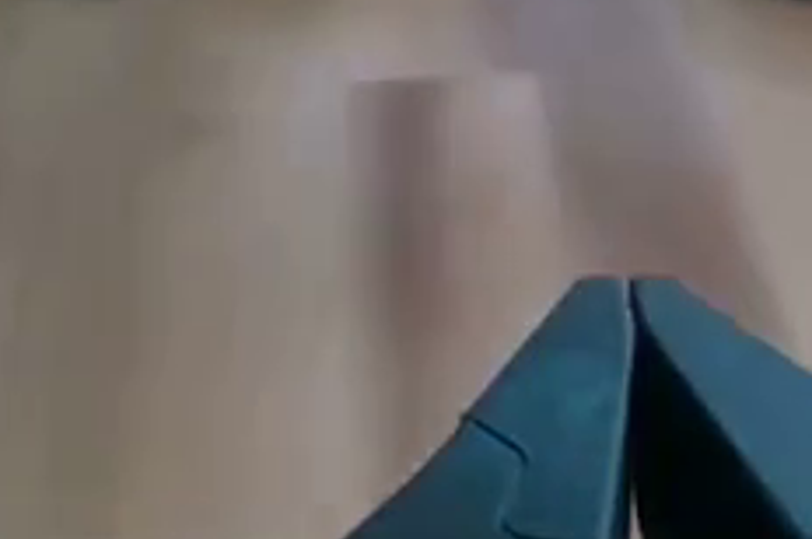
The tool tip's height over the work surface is 11.5 cm.
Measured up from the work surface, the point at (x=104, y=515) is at 0.0 cm.
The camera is 20.8 cm above the work surface.
